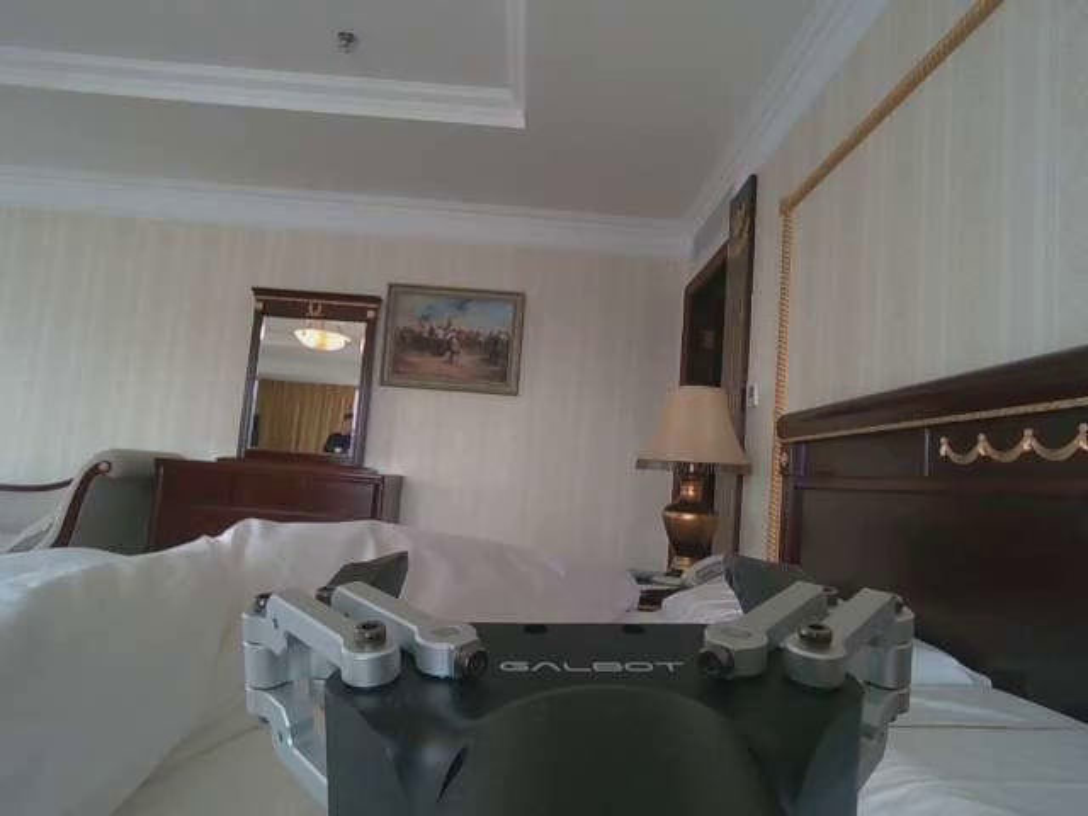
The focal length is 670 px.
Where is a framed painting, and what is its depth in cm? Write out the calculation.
Location: (451, 339)
Edges: (386, 334), (520, 344)
Span in pixels = sqrt((520 - 386)^2 + (344 - 334)^2) = 134 px
True span ≈ 76.1 cm
Depth = focal length * true span / span in pixels = 670 * 76.1 / 134 = 380.5 cm
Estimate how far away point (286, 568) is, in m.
0.66
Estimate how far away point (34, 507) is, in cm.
353.5
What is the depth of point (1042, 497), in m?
1.02
